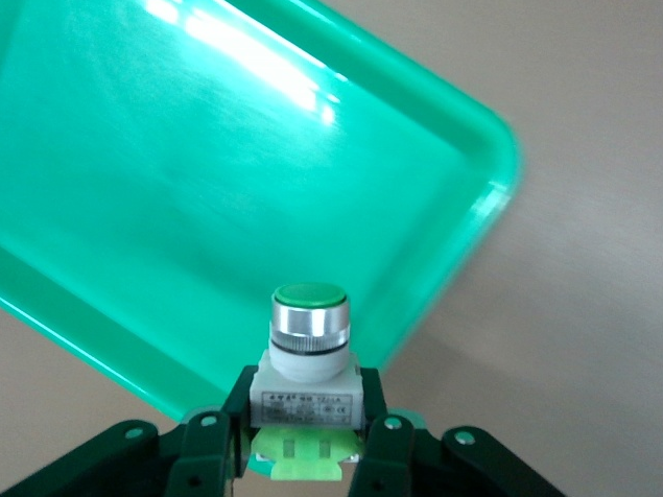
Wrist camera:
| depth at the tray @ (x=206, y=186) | 9.7 inches |
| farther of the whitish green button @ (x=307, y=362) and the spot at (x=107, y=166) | the spot at (x=107, y=166) |
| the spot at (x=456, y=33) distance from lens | 8.3 inches |
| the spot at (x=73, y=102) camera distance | 9.7 inches |
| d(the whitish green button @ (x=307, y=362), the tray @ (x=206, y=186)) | 6.1 inches |
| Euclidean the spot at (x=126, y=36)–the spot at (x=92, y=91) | 1.5 inches |
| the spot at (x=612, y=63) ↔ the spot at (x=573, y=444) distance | 8.8 inches |
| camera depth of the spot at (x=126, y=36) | 9.2 inches |
